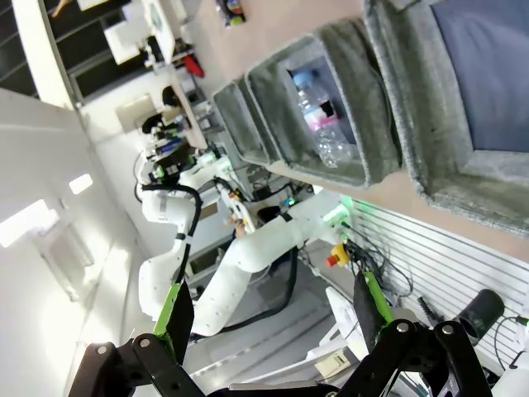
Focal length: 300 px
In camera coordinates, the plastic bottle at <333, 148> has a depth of 48.4 centimetres.
